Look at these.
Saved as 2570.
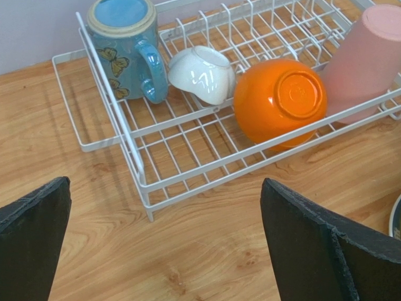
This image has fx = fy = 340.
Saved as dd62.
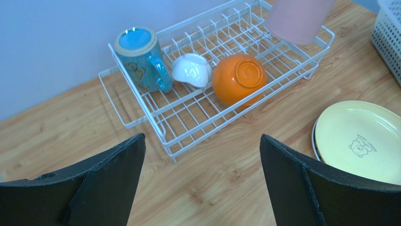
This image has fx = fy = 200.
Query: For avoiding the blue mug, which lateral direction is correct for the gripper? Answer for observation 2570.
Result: right
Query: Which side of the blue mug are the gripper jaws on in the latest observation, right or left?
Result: right
